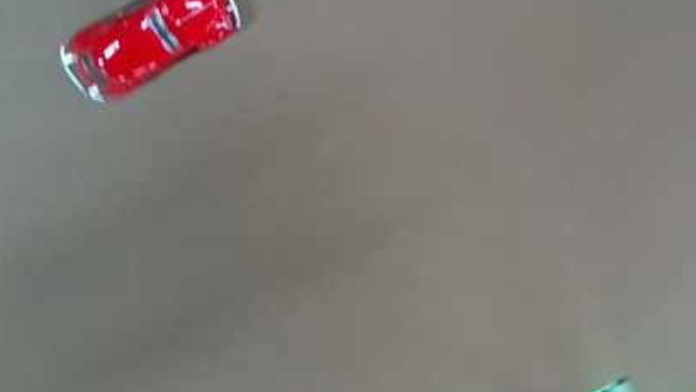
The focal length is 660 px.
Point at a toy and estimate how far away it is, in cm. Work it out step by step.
Location: (189, 16)
Edges: (131, 3), (167, 67)
Span in the image = √((167 - 131)² + (67 - 3)²) = 73 px
Real span ≈ 4.3 cm
Depth = focal length · real span / span in the image = 660 · 4.3 / 73 = 38.9 cm
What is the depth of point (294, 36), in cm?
44.4
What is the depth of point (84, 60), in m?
0.410
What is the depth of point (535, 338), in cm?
59.1
